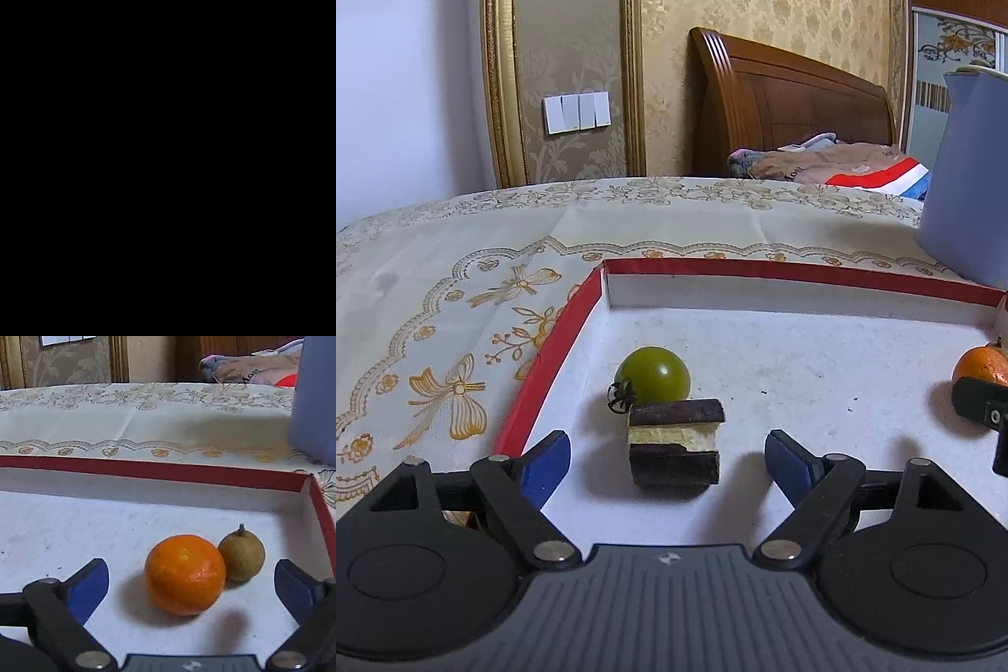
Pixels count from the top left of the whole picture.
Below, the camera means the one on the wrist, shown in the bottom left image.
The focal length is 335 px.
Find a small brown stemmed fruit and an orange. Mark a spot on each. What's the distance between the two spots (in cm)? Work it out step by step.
Small brown stemmed fruit: at (241, 558), depth ≈ 18.5 cm
Orange: at (185, 574), depth ≈ 15.9 cm
Offset across the image ≈ 3.1 cm
Depth offset = 18.5 − 15.9 = 2.6 cm
Straight-line distance = √(offset across the image² + depth offset²) = √(3.1² + 2.6²) = 4.0 cm
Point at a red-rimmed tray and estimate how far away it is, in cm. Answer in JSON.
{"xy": [134, 469], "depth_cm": 25.2}
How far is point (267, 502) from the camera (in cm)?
24.8
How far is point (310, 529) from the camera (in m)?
0.221
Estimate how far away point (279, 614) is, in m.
0.173
